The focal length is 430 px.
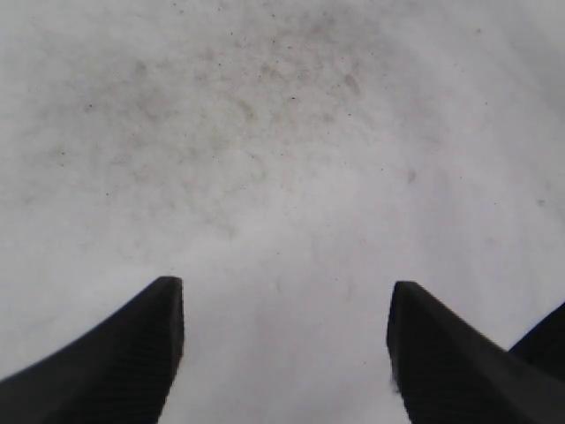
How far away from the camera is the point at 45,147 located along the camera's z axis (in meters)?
0.268

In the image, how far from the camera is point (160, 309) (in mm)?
97

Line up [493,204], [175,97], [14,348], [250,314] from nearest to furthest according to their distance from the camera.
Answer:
[14,348], [250,314], [175,97], [493,204]

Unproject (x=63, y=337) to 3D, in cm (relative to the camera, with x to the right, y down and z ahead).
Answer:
(-11.7, 7.7, 23.3)

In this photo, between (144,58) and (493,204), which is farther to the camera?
(493,204)

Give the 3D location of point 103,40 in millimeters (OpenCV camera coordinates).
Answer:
(-126, -108, 309)

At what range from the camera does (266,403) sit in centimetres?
25.2

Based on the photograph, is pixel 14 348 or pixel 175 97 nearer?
pixel 14 348

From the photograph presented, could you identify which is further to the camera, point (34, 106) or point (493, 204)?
point (493, 204)

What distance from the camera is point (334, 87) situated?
14.22 inches

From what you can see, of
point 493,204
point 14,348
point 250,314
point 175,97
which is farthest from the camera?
point 493,204

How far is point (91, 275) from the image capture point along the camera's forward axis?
24.9cm

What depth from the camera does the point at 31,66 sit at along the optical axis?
285 millimetres

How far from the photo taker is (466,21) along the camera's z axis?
0.450m

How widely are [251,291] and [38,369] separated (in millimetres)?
206

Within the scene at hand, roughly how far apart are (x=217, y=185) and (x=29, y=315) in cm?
12.9

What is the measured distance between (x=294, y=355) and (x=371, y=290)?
71mm

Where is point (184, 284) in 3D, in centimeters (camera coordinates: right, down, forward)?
(-6.0, 5.5, 26.3)

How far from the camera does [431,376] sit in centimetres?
9.2

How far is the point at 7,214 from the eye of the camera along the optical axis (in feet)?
0.814

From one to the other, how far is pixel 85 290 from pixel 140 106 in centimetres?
12.6

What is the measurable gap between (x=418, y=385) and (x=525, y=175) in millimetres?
351

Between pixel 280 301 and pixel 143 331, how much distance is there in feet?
0.641
